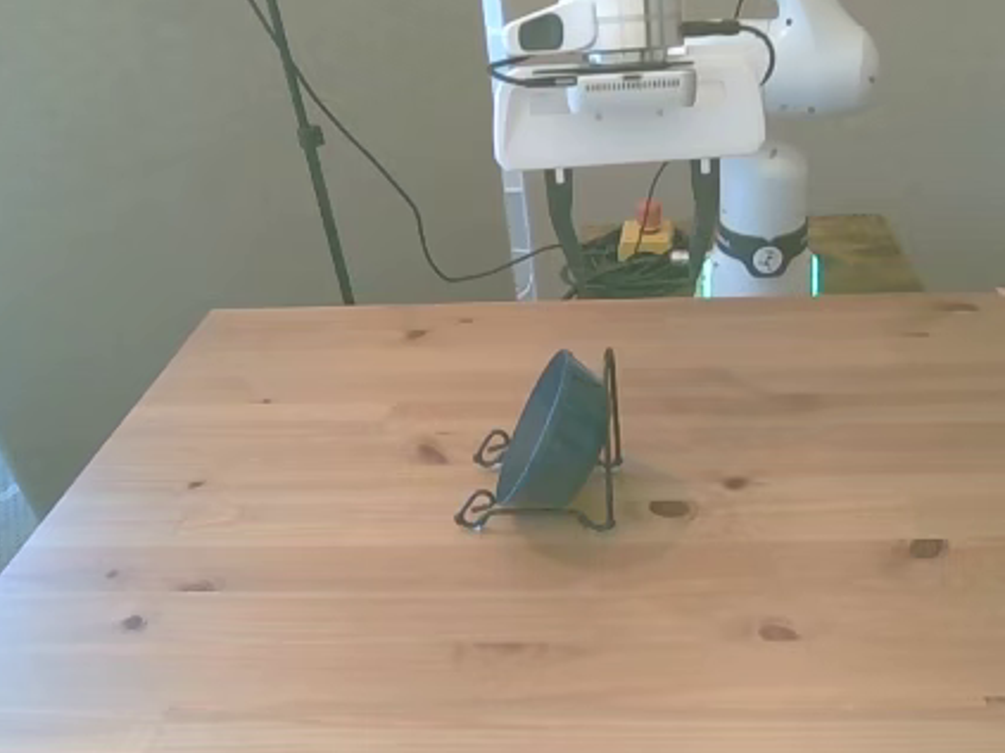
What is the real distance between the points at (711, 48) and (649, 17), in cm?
5.6
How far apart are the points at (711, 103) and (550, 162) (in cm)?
12.5
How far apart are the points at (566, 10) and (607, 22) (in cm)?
2.9
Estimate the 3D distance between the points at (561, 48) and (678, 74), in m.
0.085
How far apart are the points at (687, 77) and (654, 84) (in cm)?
2.4
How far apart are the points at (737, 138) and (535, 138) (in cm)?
14.7
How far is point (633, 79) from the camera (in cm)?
66.3
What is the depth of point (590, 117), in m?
0.671
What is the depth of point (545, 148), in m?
0.677
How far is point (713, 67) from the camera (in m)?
0.661
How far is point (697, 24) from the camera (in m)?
0.664
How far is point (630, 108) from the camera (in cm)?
66.9
